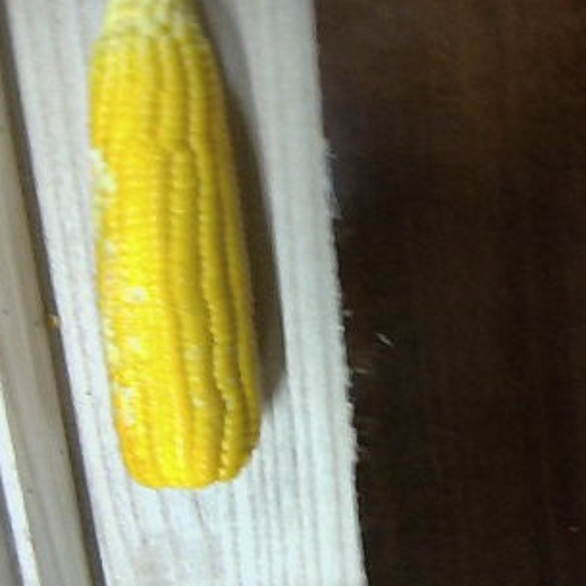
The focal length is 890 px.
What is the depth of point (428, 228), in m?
0.234
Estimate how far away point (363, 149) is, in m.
0.229
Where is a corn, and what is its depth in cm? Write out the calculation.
Pixel: (172, 255)
Endpoints: (97, 216), (237, 200)
Apparent span = √((237 - 97)² + (216 - 200)²) = 141 px
Actual span ≈ 4.4 cm
Depth = focal length × actual span / apparent span = 890 × 4.4 / 141 = 27.8 cm
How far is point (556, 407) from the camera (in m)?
0.246
